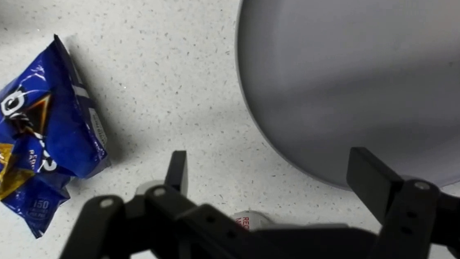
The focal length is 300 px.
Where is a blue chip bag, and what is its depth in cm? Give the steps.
Pixel: (33, 135)
Edges: (1, 90), (84, 178)
Size in pixels = √((84 - 1)² + (178 - 90)²) = 121 px
Actual size ≈ 9.4 cm
Distance from the camera = focal length · actual size / size in pixels = 300 · 9.4 / 121 = 23.3 cm
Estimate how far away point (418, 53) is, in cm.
23.9
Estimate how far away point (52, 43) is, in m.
0.245
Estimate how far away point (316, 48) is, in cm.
24.3
